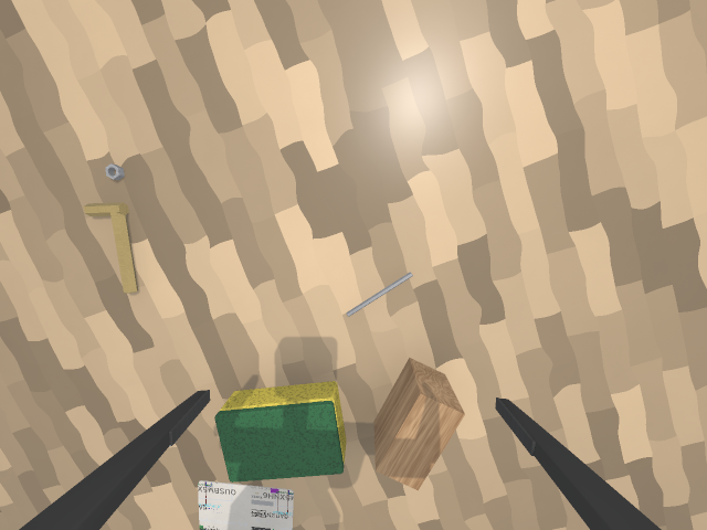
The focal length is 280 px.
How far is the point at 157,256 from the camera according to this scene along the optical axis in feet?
0.720

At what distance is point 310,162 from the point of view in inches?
7.97

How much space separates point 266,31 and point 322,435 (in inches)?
11.12

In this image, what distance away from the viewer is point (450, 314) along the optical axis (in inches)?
8.48

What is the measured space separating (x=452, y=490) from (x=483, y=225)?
224 mm

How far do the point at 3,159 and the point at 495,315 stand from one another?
390mm

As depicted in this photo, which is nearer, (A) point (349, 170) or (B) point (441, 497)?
(A) point (349, 170)

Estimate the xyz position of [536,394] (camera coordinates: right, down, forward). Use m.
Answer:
(0.144, 0.102, 0.223)

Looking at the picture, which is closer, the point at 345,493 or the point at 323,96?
the point at 323,96

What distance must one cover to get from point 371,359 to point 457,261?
101 mm

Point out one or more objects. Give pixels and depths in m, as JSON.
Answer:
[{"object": "sponge", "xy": [283, 432], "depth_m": 0.203}, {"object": "hex key", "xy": [120, 239], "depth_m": 0.210}, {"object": "block", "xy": [415, 424], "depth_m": 0.180}, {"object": "nut", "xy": [112, 169], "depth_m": 0.208}, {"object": "card", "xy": [244, 507], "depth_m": 0.252}]

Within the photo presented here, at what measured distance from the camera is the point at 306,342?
0.738 ft

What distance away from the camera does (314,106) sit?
0.196 meters

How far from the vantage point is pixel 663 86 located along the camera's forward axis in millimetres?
184

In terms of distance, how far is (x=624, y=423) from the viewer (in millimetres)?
223

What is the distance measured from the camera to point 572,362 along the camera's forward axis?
0.217 metres

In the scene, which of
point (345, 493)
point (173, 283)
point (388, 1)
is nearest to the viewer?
point (388, 1)

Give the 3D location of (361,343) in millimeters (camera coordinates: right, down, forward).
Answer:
(7, 62, 223)
